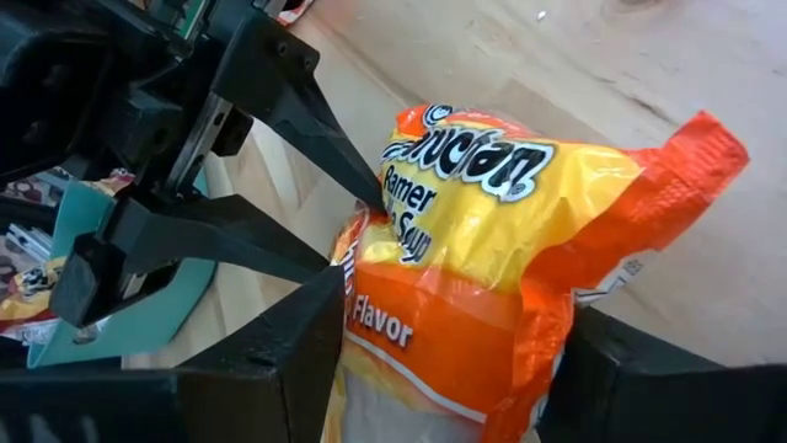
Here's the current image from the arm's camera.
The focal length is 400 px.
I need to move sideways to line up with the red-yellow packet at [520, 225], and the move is 1.2 cm right.
